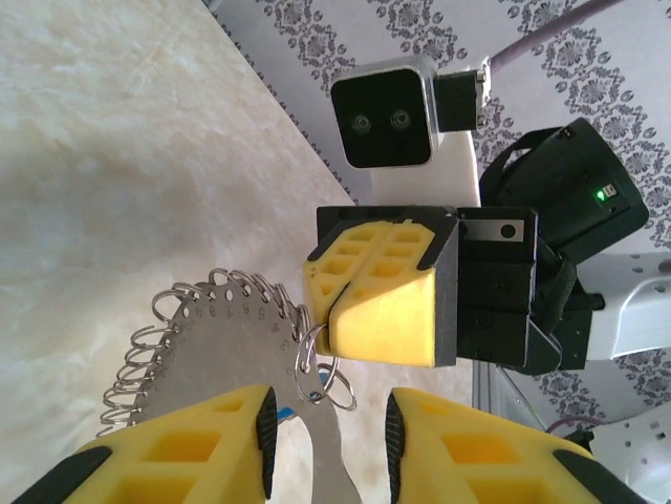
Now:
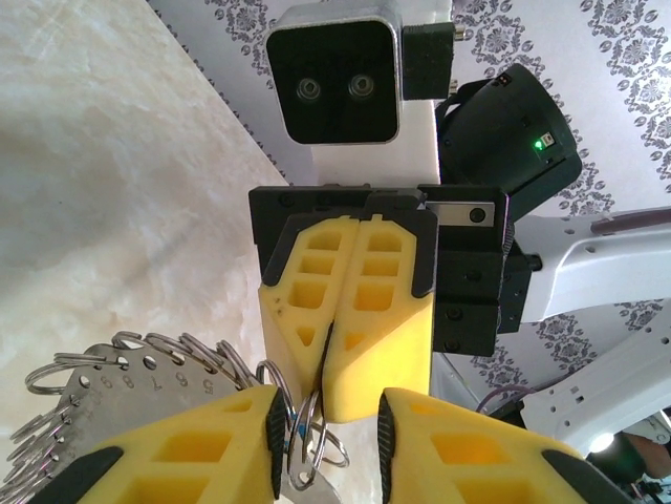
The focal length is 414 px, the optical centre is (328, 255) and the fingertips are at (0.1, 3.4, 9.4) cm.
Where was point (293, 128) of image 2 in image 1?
[350, 154]
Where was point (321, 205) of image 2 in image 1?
[370, 217]
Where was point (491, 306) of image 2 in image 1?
[520, 315]
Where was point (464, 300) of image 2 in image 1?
[495, 309]
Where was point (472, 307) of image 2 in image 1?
[501, 315]
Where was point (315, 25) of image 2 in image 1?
[364, 75]
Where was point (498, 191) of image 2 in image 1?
[527, 210]
